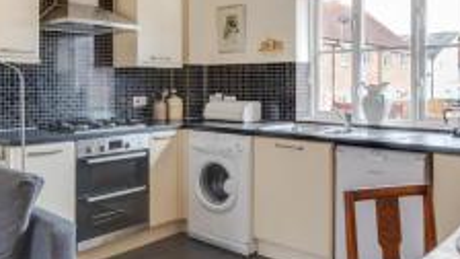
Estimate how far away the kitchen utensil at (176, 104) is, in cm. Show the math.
Opposite edges: (174, 89), (175, 123)
Actual size ≈ 30.2 cm
Size in pixels = √((175 − 174)² + (123 − 89)²) = 34 px
Focal length ≈ 460 px
Depth = focal length × actual size / size in pixels = 460 × 30.2 / 34 = 408.6 cm
